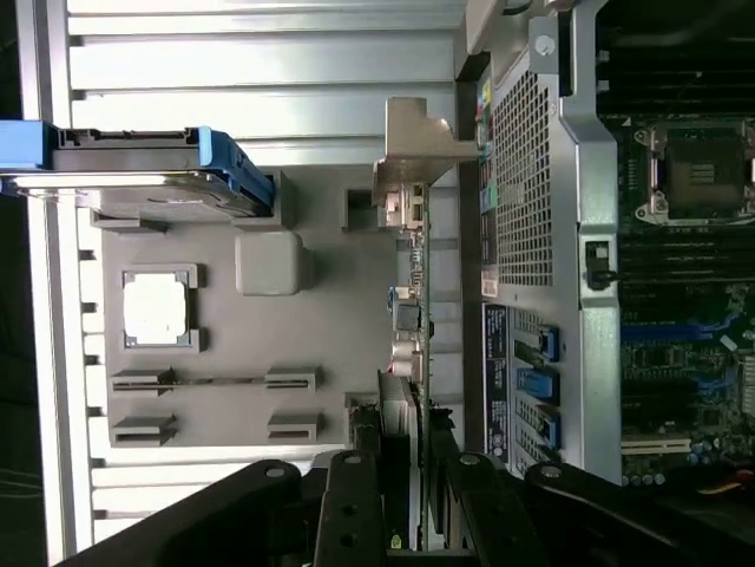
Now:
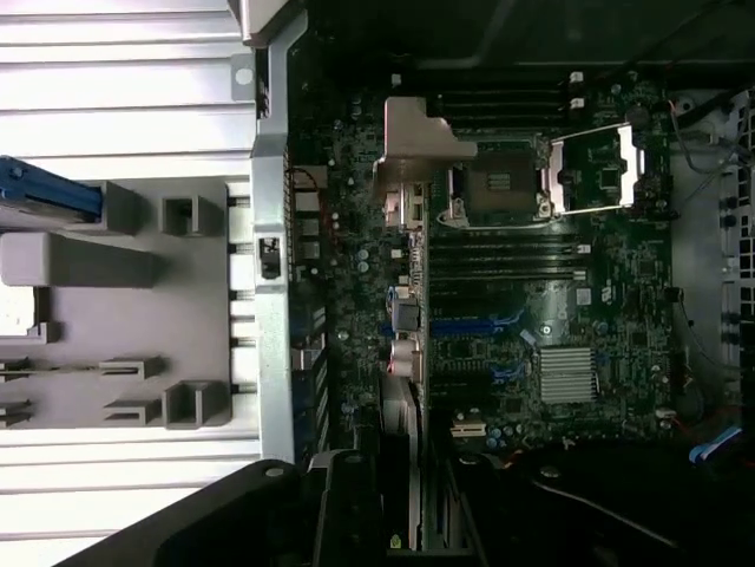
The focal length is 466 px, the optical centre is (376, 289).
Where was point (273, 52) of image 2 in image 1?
[578, 16]
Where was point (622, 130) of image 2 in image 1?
out of view
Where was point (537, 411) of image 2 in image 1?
[737, 424]
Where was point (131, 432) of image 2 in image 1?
[286, 450]
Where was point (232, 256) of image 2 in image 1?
[399, 255]
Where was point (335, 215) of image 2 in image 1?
hidden
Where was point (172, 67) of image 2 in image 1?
[331, 40]
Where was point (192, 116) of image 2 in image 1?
[354, 95]
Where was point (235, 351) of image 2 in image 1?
hidden
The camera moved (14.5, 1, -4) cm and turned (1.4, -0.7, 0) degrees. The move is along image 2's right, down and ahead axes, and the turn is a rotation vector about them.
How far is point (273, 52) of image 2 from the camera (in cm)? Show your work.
Same point in image 1: (578, 16)
Lens distortion: small
Without the rotation = (578, 16) rotated by (-1.4, 0.7, 0) degrees = (582, 30)
Shift in x = 582 - 273 = 309 px
Pixels from centre = 582 - 376 = 206 px
Depth = (focal length × move right - pixels from centre × move ahead) / shift = (466 × 14.5 - 206 × (-4)) / 309 = (6757 - (-824)) / 309 = 7581 / 309 = 24.5 cm
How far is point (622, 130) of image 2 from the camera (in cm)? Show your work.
Same point in image 1: out of view, so can't triangulate
Depth ≈ 33.2 cm
